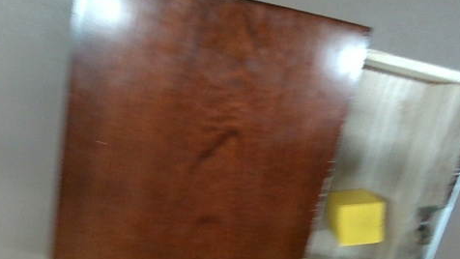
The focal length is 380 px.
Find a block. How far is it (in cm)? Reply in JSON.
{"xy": [356, 211], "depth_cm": 41.7}
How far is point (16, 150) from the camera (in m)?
0.567
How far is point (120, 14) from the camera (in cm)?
32.5
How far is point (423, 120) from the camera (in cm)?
43.3
